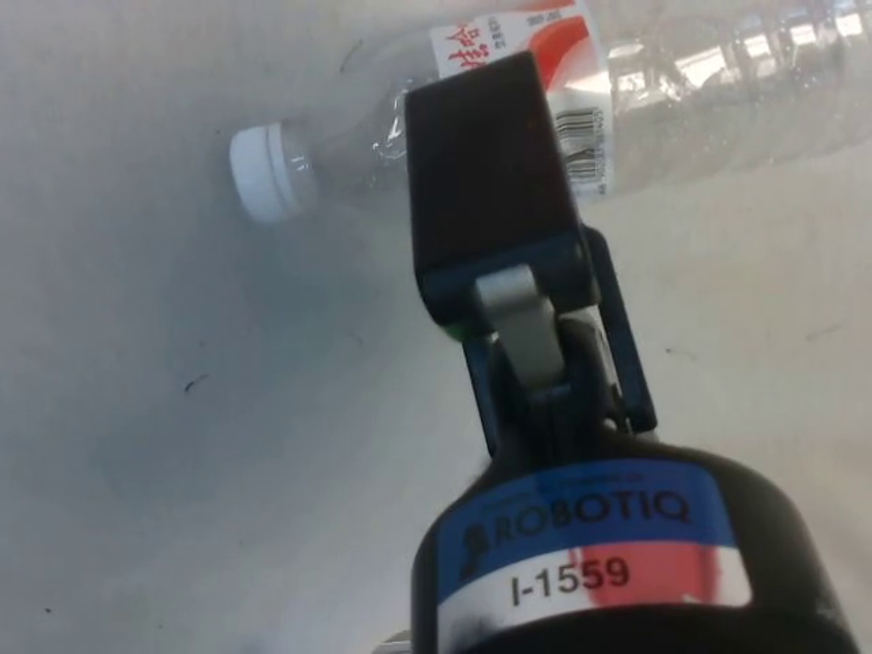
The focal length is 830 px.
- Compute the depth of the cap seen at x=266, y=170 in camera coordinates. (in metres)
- roughly 0.269 metres
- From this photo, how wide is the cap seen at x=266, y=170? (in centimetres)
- roughly 2.6 centimetres
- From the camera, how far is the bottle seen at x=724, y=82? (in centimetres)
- roughly 24.7 centimetres
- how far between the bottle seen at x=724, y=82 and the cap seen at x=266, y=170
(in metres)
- roughly 0.143 metres
